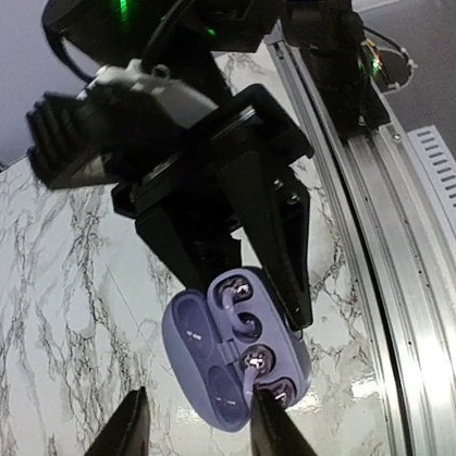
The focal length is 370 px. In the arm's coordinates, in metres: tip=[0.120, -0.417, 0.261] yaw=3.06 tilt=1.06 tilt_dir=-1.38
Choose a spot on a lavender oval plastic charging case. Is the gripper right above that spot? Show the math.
Lavender oval plastic charging case: at (209, 355)
Going straight down, the gripper lands at: (322, 409)
Error right in the picture ≈ -0.015 m
Error up in the picture ≈ 0.023 m
Picture right, in the arm's axes = (cos(yaw), sin(yaw)) = (cos(3.06), sin(3.06)) = (-0.997, 0.082)
Picture up, in the arm's axes = (-sin(yaw), cos(yaw)) = (-0.082, -0.997)
Move = error right * picture right + error up * picture up = -0.015 * (-0.997, 0.082) + 0.023 * (-0.082, -0.997) = (0.013, -0.024) m
Goal = tip + move = (0.120, -0.417) + (0.013, -0.024) = (0.133, -0.441) m
Length of the move = sqrt(0.013^2 + (-0.024)^2) = 0.027 m
Lined up (within 0.02 m)? 0.027 >= 0.02, so no
